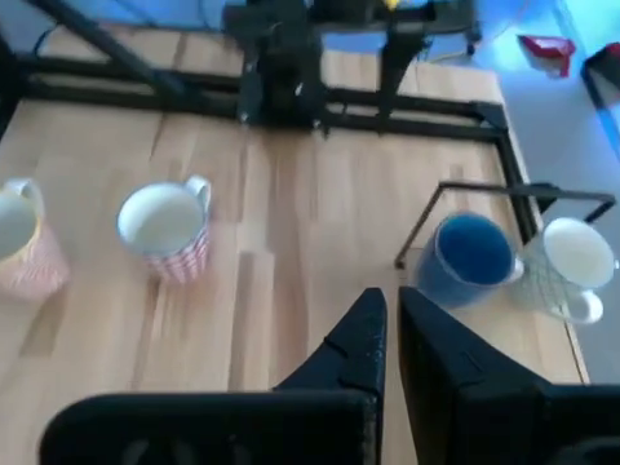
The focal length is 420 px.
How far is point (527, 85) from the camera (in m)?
2.217
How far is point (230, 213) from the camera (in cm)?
55.5
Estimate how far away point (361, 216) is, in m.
0.591
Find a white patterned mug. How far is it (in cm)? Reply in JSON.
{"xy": [165, 211], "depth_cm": 44.8}
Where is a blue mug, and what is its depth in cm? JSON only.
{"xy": [469, 262], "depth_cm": 47.2}
